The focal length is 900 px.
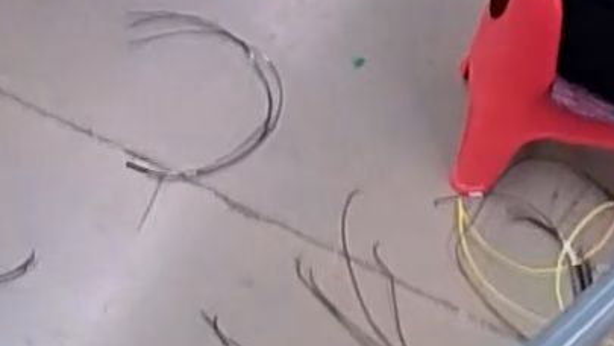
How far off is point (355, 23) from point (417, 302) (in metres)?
0.648

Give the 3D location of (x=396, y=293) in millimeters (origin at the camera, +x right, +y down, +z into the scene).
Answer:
(143, 194, 1519)

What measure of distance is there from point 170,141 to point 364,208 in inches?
14.83

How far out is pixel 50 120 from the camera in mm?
1683

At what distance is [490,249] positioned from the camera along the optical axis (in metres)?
1.554

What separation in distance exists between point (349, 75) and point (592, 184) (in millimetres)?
530

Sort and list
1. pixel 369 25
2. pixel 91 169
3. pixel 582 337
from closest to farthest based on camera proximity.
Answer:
pixel 582 337
pixel 91 169
pixel 369 25

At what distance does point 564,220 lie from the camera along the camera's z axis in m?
1.578

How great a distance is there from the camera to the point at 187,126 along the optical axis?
65.95 inches

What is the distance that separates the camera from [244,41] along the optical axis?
5.963 feet

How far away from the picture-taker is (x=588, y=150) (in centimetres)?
148.8

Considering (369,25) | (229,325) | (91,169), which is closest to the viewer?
(229,325)

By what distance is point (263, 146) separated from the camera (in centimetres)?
165.1

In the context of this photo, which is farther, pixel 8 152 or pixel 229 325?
pixel 8 152

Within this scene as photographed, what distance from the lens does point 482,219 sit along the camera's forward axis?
1.617 metres

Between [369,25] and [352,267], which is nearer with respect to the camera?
[352,267]

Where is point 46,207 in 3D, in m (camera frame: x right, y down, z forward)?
(-0.465, 0.062, 1.576)

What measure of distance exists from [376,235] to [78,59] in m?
0.688

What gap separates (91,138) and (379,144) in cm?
53.8

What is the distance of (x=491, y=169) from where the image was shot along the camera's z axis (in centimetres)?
157.4

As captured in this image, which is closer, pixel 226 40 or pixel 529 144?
pixel 529 144

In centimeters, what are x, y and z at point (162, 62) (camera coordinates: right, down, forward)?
(-28.6, -21.9, 176.2)

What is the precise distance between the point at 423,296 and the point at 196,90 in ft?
1.884
